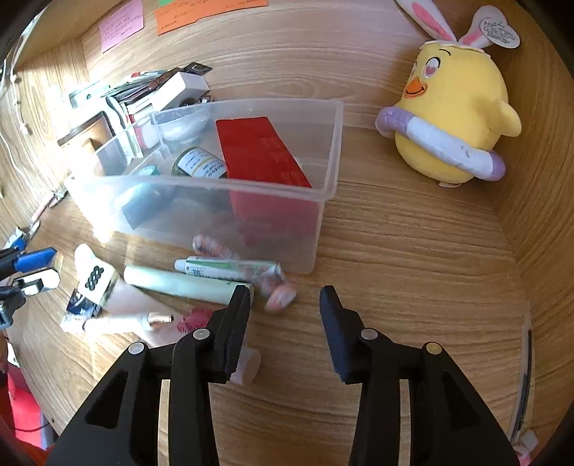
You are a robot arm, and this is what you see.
Question: distance from camera to the small bottle seen at (x=201, y=165)? Report lengths in cm.
Answer: 16.3 cm.

Question: Give me the range from the camera to the pale green tube seen at (x=179, y=283). Report lengths in cm.
Answer: Its depth is about 13.5 cm.

Question: What's the depth of the red box seen at (x=262, y=154) in this frame? Report lengths in cm.
Answer: Close to 16.9 cm.

Question: Tell me how far into the scene the white ointment tube seen at (x=222, y=269) sits, measured from the camera. Report lengths in cm.
Answer: The camera is 13.4 cm from the white ointment tube seen at (x=222, y=269).

Question: I want to know how far the yellow chick plush seen at (x=452, y=118) is from the camera. Report lengths in cm.
Answer: 13.2 cm or so.

Question: between point (x=208, y=148) and point (x=410, y=274) which is further from camera
Answer: Point (x=208, y=148), it's more distant.

